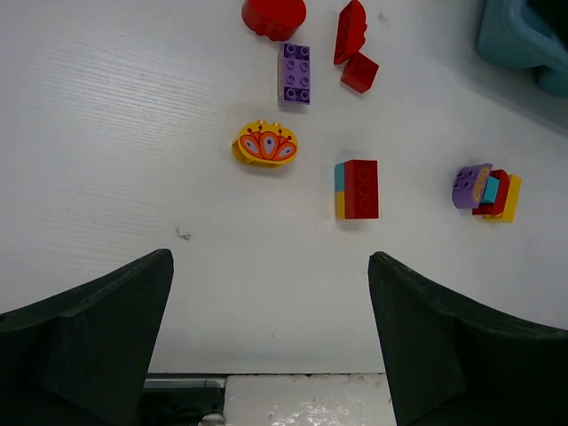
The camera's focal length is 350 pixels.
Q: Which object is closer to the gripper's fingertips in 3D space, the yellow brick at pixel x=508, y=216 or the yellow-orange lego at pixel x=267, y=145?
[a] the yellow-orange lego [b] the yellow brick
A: a
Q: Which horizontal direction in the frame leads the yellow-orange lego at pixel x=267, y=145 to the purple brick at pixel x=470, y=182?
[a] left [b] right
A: b
